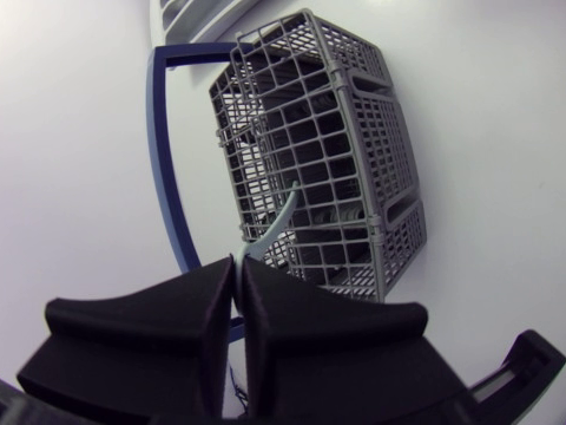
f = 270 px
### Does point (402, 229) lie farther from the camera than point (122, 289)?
no

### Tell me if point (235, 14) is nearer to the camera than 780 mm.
yes

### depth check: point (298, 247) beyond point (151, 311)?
yes

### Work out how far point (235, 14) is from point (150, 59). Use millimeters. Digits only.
271

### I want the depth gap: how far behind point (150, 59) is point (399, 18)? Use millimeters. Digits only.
62

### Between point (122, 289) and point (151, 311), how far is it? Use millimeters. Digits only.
650

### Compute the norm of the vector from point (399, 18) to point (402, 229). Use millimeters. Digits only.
203

